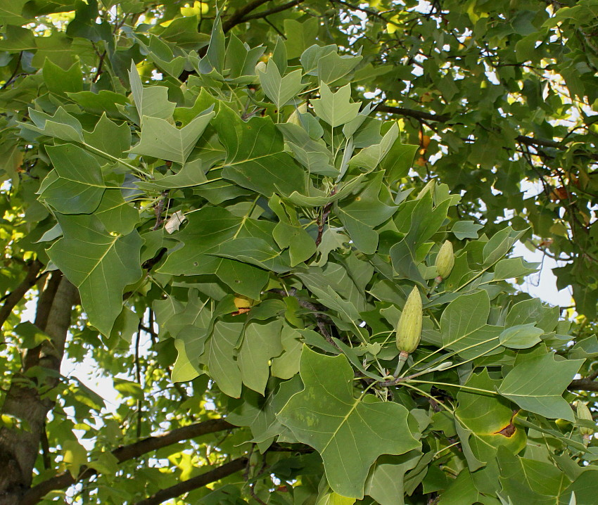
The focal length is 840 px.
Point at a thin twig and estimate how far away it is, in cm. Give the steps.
Position in the image: (314, 310)
Endpoints: (271, 289), (340, 347)
Apparent span = sqrt((340 - 271)**2 + (347 - 289)**2) = 90 px
True span ~ 9.8 cm
Depth = focal length * true span / apparent span = 840 * 9.8 / 90 = 91.5 cm
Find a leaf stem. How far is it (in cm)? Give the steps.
Position in the image: (453, 386)
Endpoints: (405, 381), (498, 393)
Apparent span = sqrt((498 - 405)**2 + (393 - 381)**2) = 94 px
True span ~ 8.7 cm
Depth = focal length * true span / apparent span = 840 * 8.7 / 94 = 77.7 cm
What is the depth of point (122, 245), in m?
0.877
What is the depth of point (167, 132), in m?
0.765
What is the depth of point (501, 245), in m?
0.838
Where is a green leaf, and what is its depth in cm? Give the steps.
Position in the image: (343, 423)
Endpoints: (301, 355), (373, 462)
Apparent span = sqrt((373 - 301)**2 + (462 - 355)**2) = 129 px
True span ~ 11.6 cm
Depth = focal length * true span / apparent span = 840 * 11.6 / 129 = 75.5 cm
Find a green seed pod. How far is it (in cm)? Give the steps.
Position in the image: (410, 323)
Endpoints: (406, 352), (416, 286)
Apparent span = sqrt((416 - 406)**2 + (352 - 286)**2) = 67 px
True span ~ 6.1 cm
Depth = focal length * true span / apparent span = 840 * 6.1 / 67 = 76.5 cm
